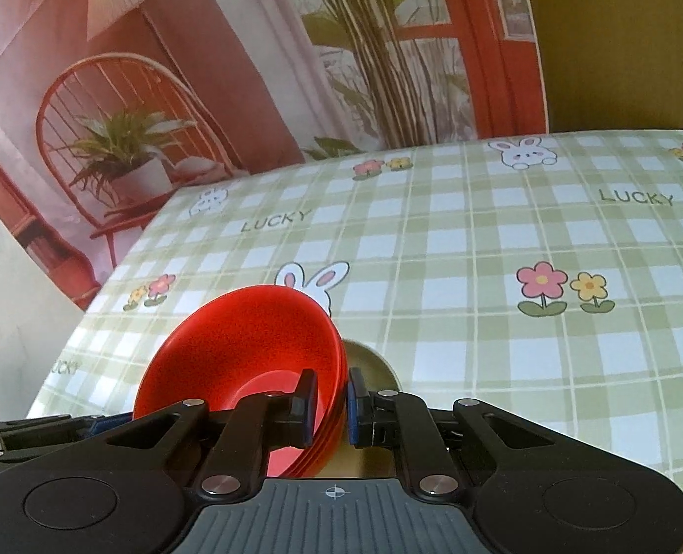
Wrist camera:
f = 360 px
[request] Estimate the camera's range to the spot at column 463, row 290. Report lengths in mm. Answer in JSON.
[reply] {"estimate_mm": 284}
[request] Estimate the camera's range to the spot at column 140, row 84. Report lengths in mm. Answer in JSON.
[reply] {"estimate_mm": 484}
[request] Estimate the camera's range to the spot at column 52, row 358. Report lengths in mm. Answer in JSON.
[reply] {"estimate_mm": 990}
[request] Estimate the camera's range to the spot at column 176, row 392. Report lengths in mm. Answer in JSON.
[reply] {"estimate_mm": 174}
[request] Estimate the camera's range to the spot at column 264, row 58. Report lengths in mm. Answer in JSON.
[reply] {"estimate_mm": 461}
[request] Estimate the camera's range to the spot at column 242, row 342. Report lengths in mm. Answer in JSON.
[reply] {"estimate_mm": 191}
